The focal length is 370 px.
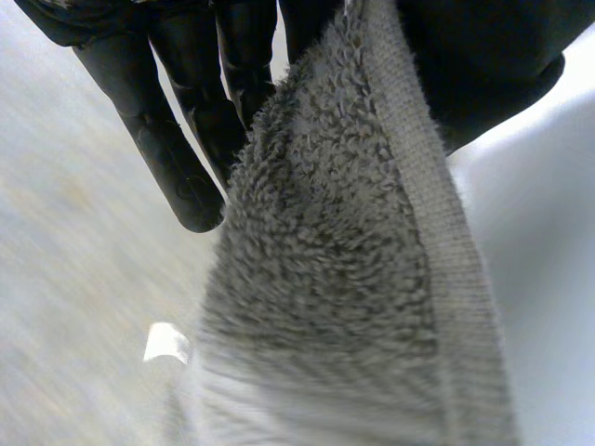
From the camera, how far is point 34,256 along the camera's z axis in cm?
51.6

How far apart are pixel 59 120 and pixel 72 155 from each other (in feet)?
0.182

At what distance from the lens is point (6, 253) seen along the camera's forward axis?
0.507 metres

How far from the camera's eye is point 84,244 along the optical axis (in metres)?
0.534

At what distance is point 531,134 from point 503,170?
0.092 m

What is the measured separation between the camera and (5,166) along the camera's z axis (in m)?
0.514

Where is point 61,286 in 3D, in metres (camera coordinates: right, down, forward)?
(-0.341, 0.087, 0.522)

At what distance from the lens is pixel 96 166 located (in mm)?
547

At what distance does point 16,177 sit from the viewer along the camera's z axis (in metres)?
0.517

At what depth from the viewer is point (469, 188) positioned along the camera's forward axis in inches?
23.68

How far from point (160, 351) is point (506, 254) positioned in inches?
19.81

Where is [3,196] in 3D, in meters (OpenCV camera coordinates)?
(-0.417, -0.042, 0.511)

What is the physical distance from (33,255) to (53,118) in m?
0.202

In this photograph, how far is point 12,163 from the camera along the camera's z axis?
517 mm

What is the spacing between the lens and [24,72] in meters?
0.529

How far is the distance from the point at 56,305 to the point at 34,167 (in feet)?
0.661

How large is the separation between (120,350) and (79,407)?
0.300 ft

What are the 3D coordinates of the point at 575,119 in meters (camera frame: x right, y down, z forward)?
(0.418, -0.161, 0.544)
